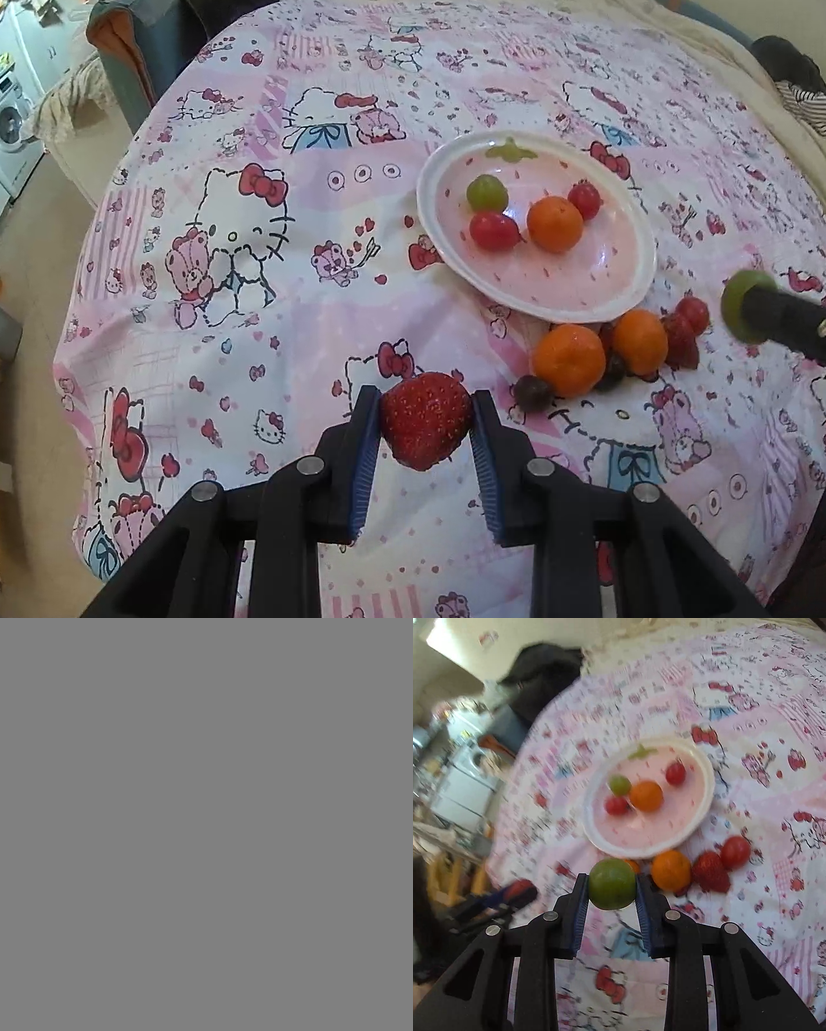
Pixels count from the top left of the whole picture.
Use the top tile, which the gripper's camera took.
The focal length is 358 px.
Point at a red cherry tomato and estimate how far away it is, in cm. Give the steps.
Location: (493, 231)
Opposite edges: (495, 212), (495, 253)
Size in the image = 253 - 212 = 41 px
Physical size ≈ 3.0 cm
Depth = focal length * physical size / size in the image = 358 * 3.0 / 41 = 26.2 cm
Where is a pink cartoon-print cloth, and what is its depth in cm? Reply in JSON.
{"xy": [259, 283], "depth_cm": 22.2}
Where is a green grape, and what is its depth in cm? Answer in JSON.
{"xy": [485, 194], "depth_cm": 25.8}
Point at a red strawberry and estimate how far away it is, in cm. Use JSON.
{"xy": [427, 420], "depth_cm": 10.1}
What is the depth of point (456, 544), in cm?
14.3
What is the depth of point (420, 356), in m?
0.20
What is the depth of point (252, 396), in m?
0.17
